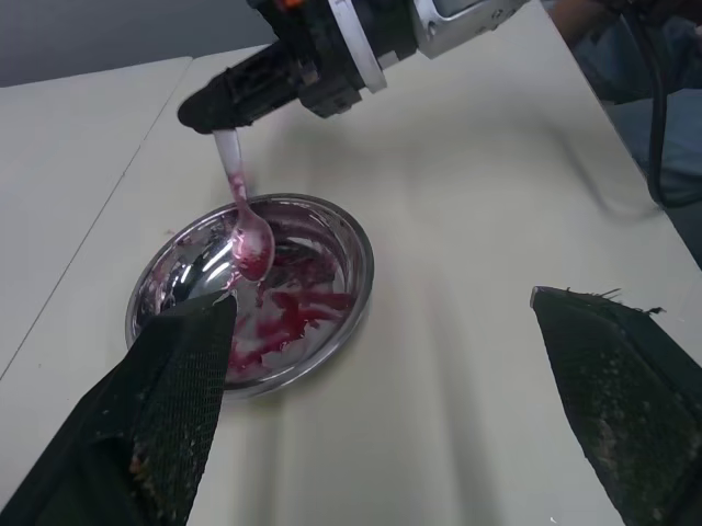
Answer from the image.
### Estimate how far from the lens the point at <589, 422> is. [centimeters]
About 8.0 cm.

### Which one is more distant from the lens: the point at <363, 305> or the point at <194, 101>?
The point at <194, 101> is deeper.

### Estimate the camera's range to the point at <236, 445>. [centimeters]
The depth is 20.5 cm.

